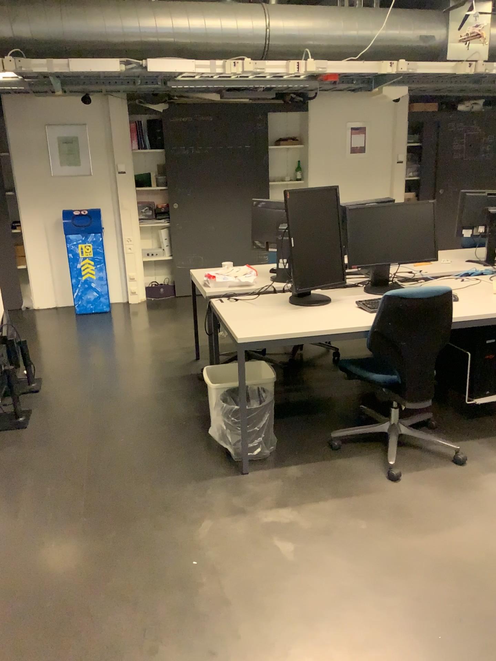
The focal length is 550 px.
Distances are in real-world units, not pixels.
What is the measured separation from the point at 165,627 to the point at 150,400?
1.91 m

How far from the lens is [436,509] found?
2.44 m

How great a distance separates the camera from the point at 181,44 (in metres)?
4.15

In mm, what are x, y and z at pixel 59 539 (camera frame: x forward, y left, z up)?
(2324, 793, -916)

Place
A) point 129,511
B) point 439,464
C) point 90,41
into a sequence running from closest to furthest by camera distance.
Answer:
1. point 129,511
2. point 439,464
3. point 90,41

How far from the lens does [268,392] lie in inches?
120

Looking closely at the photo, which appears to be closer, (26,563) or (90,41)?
(26,563)

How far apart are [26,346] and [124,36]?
8.10 ft

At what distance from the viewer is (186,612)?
6.31 ft

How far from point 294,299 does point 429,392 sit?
869 millimetres

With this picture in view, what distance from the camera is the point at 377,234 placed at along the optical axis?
127 inches

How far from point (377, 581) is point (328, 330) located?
44.2 inches

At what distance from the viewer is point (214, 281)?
11.5 feet

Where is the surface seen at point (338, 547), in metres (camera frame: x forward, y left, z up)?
(2.22, -0.37, -0.91)

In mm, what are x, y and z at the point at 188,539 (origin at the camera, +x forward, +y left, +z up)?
(2297, 244, -905)

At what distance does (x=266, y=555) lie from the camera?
219cm

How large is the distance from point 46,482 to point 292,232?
70.5 inches

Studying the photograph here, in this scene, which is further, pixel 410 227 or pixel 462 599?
pixel 410 227

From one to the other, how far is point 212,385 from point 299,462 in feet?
2.15

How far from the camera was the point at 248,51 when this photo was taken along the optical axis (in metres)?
4.27

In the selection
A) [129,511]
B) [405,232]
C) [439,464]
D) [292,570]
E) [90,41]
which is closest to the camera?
[292,570]

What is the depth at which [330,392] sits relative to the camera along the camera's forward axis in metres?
3.72

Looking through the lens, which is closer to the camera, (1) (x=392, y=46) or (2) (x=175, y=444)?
(2) (x=175, y=444)
